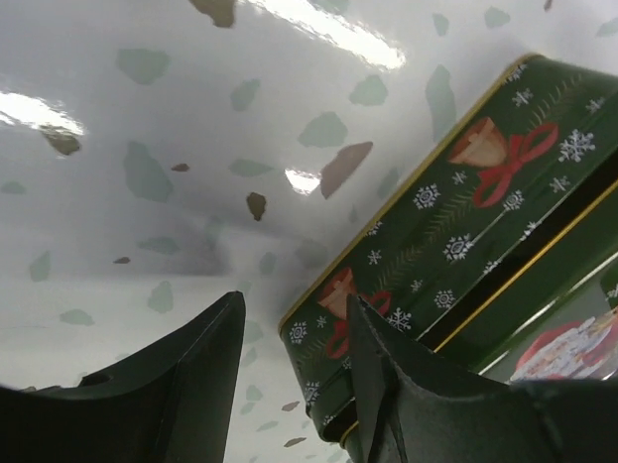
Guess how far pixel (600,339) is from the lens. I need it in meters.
0.16

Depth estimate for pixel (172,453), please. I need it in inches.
3

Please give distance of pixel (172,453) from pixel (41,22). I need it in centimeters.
10

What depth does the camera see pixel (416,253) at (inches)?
6

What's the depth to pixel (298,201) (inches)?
6

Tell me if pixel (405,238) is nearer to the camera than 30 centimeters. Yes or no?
yes

